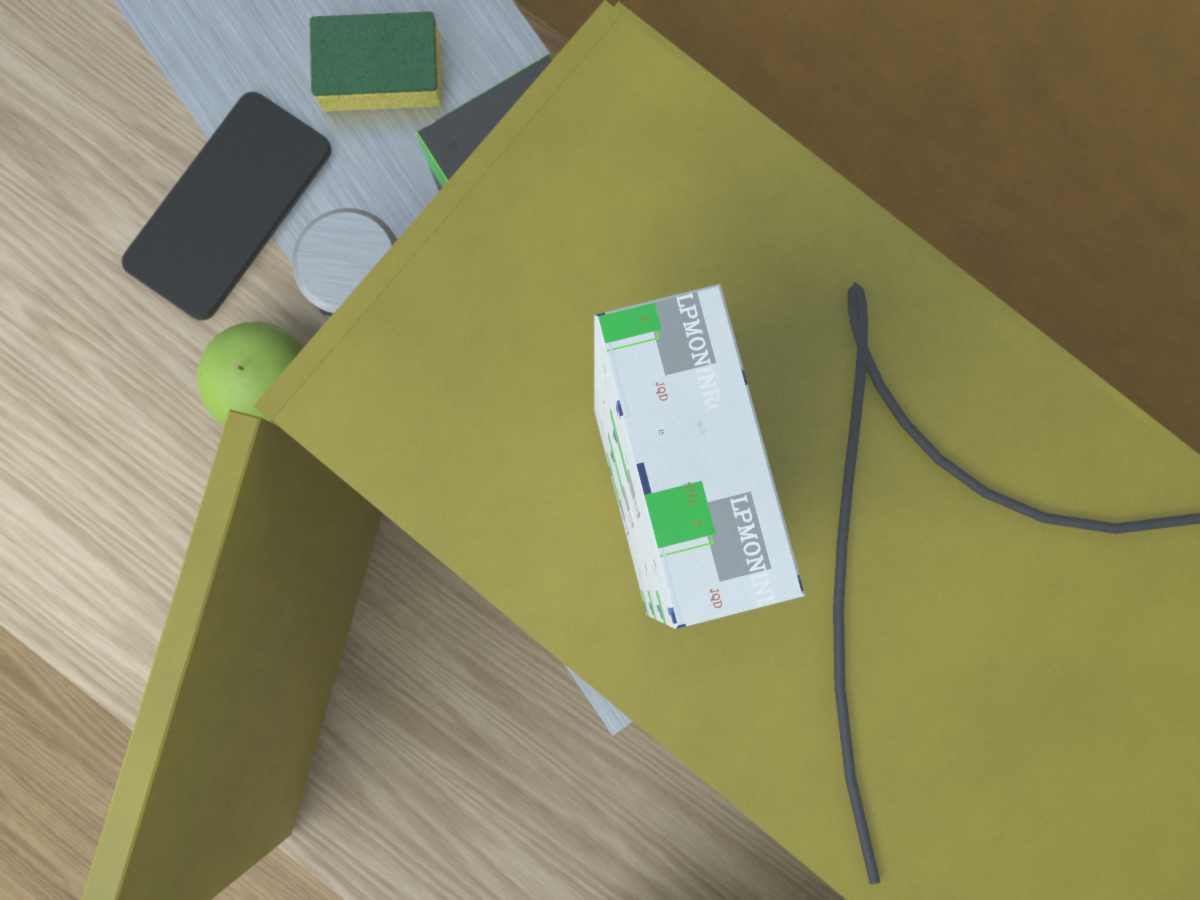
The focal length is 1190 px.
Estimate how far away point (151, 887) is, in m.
0.519
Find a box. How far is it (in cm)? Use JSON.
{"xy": [689, 461], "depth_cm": 32.1}
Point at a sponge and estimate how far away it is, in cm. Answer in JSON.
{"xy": [375, 61], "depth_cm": 82.3}
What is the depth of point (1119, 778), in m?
0.485
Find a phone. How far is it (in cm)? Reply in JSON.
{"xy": [226, 205], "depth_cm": 83.7}
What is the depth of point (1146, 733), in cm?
48.7
